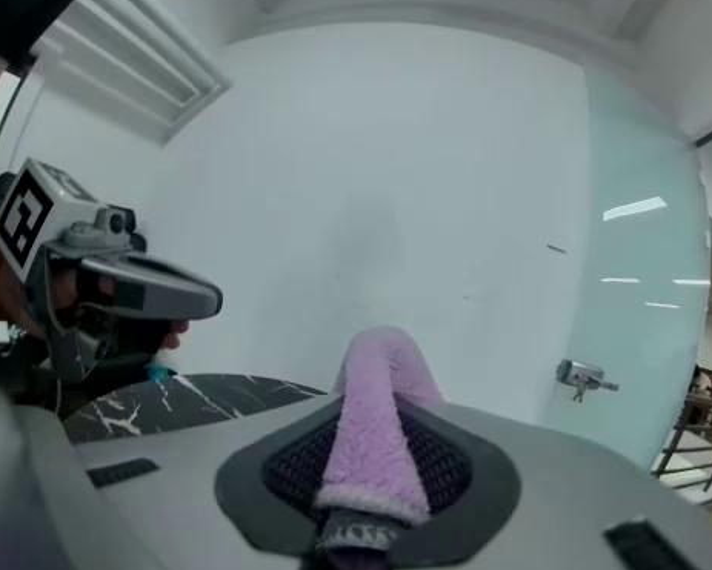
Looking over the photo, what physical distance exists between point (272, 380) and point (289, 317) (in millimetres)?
302

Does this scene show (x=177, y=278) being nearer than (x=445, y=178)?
Yes

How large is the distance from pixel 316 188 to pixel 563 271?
3.288ft

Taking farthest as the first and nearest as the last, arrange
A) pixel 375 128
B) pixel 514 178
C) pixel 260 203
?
pixel 260 203 > pixel 375 128 > pixel 514 178

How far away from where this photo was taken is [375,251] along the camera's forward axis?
2.790 feet

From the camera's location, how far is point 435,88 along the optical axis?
771mm

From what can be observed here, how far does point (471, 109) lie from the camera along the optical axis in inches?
28.90

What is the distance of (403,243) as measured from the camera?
0.82 meters

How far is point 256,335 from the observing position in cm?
98.9

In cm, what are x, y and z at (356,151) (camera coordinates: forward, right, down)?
(86.9, -0.5, -54.4)

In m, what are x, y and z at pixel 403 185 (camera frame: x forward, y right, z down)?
(0.817, 0.176, -0.375)

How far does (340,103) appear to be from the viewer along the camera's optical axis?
0.89 m

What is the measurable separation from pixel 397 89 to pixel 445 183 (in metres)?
0.50

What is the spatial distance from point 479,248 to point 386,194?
391 mm

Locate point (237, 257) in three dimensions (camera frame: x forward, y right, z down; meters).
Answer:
(1.033, -0.557, -0.128)

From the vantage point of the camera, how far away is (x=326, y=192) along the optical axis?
35.64 inches

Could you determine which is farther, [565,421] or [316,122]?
[316,122]

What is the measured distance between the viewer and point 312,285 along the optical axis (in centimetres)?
92.0

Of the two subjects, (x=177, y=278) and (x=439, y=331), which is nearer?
(x=177, y=278)

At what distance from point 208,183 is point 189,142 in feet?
1.43

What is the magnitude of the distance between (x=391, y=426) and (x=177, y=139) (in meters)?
1.97

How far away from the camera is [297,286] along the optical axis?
0.94 m

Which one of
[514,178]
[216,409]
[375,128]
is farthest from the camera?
[375,128]
